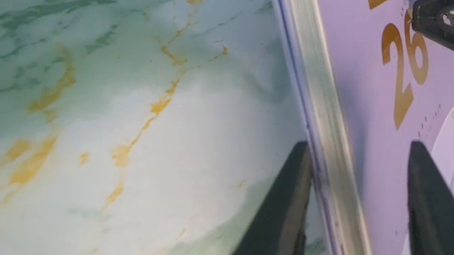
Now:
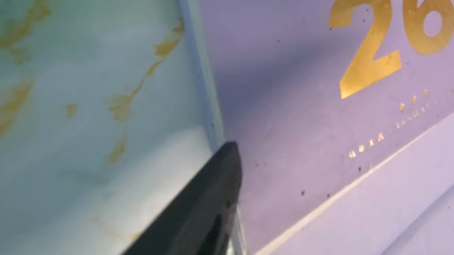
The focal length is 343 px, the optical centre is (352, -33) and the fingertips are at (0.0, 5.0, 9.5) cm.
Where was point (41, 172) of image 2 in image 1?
[56, 210]
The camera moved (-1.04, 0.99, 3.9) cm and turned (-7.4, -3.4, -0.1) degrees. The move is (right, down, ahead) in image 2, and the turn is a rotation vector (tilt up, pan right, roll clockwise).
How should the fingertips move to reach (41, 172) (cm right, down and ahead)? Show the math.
Match in image 1: (56, 210)
Lens distortion: small
Without the rotation = (56, 210) rotated by (7.4, 3.4, 0.1) degrees = (109, 139)
Parallax in x = 109 − 41 = 68 px
Pixels from centre = 109 − 352 = -243 px
Depth = (focal length × move right − pixels from centre × move ahead) ÷ parallax = (343 × (-1.04) − (-243) × 3.9) ÷ 68 = (-356.72 − (-947.7)) ÷ 68 = 590.98 ÷ 68 = 8.7 cm
Right of the camera ≈ -7.9 cm
Down from the camera ≈ 4.9 cm
From the fingertips = (right, down, depth) − fingertips = (-7.9, 4.9, 8.7) − (0.0, 5.0, 9.5) = (-7.9, -0.1, -0.8) cm
Between the fingers? no
